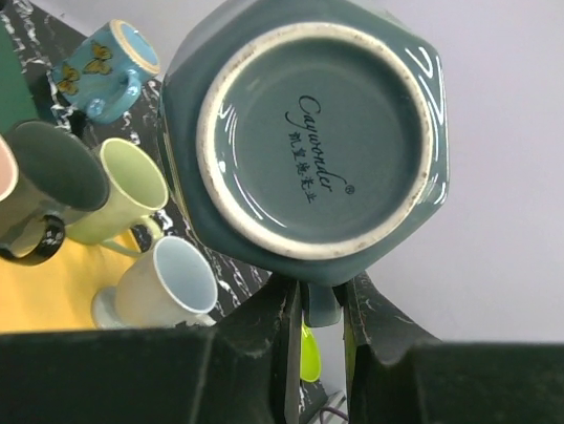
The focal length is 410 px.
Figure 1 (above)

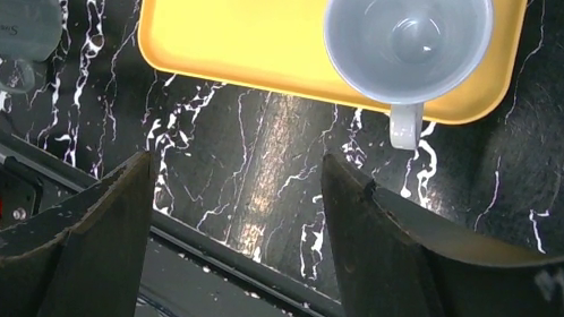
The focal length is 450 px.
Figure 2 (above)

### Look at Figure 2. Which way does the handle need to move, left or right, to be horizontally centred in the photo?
Left.

